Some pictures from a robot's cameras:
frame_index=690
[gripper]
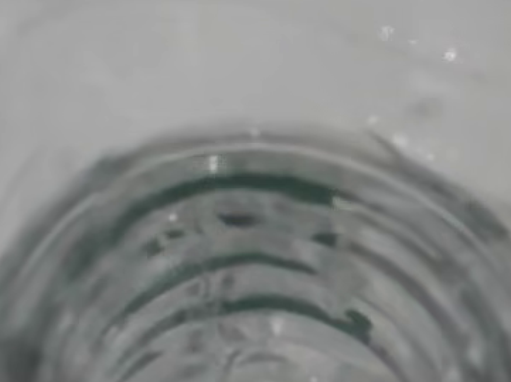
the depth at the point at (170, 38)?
31.5cm.
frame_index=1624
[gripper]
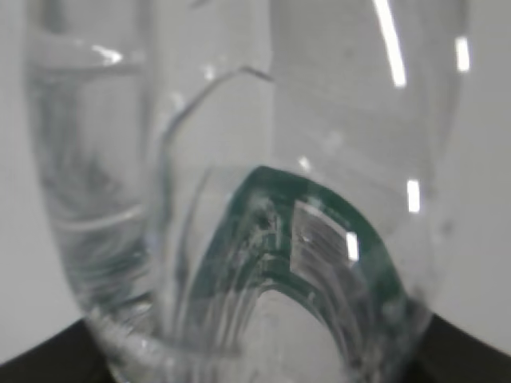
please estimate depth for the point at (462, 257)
28.8cm.
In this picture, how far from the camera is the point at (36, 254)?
37.7cm.
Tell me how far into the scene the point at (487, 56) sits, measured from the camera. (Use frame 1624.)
27.1cm.
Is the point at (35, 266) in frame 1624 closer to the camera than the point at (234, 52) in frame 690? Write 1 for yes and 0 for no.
0
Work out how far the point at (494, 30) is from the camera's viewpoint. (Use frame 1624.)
26.7cm.
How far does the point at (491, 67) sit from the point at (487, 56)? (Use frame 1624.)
0.8cm.
